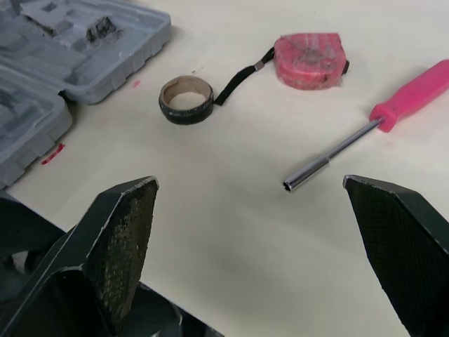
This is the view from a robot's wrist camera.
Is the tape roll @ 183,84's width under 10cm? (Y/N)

Y

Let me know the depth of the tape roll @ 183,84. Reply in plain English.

From the viewpoint of this photo, the tape roll @ 183,84 is 23.1cm away.

